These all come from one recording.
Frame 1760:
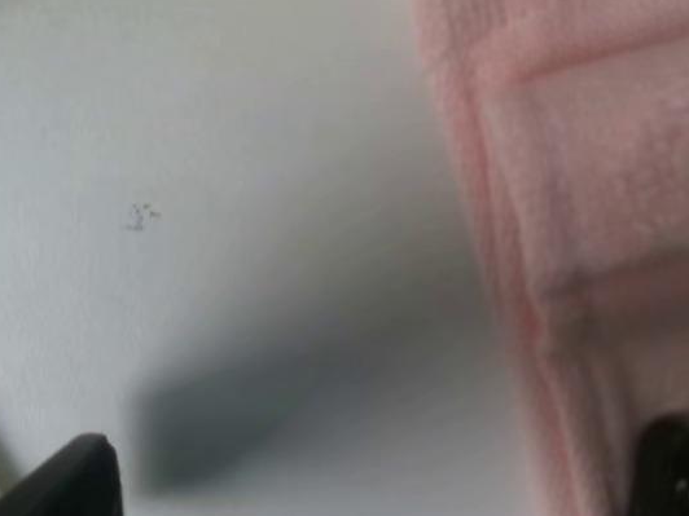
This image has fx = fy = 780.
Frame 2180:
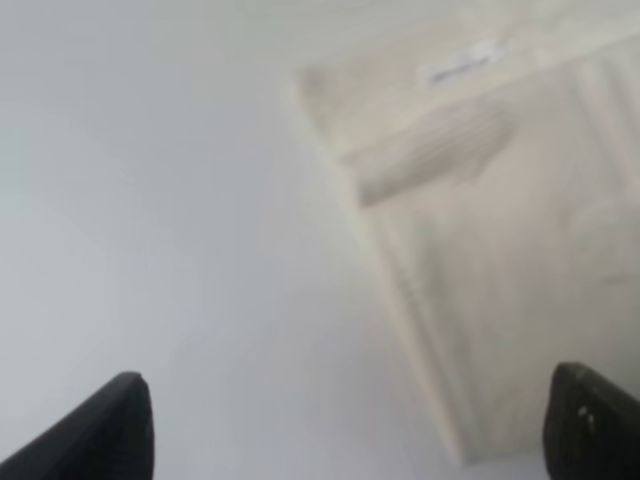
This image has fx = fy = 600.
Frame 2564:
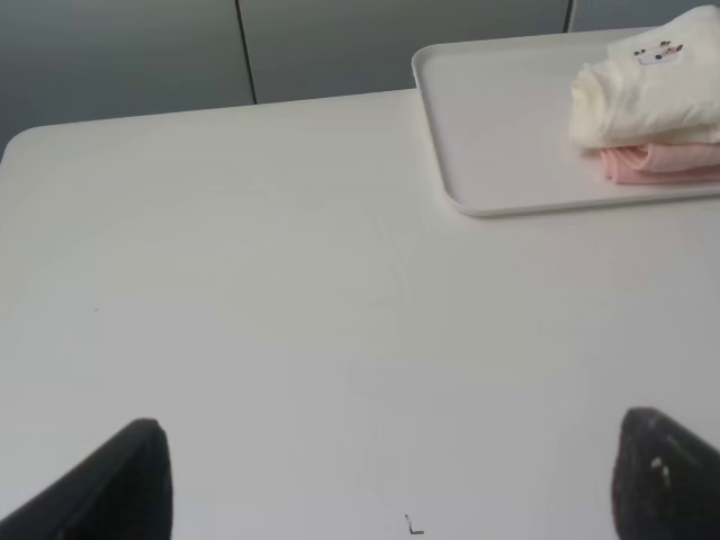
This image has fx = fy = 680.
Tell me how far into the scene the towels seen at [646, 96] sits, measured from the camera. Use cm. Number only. 60.0
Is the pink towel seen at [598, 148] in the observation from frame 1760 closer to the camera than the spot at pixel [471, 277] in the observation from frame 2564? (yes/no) Yes
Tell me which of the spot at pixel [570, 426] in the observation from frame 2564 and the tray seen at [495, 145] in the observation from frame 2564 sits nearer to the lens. spot at pixel [570, 426] in the observation from frame 2564
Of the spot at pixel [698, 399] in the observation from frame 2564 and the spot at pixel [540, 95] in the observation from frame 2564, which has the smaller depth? spot at pixel [698, 399] in the observation from frame 2564
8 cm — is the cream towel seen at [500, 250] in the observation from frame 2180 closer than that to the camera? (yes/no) No
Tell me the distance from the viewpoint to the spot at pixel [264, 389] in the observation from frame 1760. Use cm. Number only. 11.4
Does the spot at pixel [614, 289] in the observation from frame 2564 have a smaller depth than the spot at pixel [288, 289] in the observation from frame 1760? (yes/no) No
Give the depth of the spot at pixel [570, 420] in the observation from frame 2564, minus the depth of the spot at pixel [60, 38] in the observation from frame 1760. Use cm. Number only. 37.8
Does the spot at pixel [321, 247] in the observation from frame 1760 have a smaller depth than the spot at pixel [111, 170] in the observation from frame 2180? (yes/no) Yes
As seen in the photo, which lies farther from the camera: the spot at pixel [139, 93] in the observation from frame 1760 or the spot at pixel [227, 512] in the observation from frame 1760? spot at pixel [227, 512] in the observation from frame 1760
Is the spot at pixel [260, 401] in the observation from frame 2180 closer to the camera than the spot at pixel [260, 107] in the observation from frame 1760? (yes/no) No
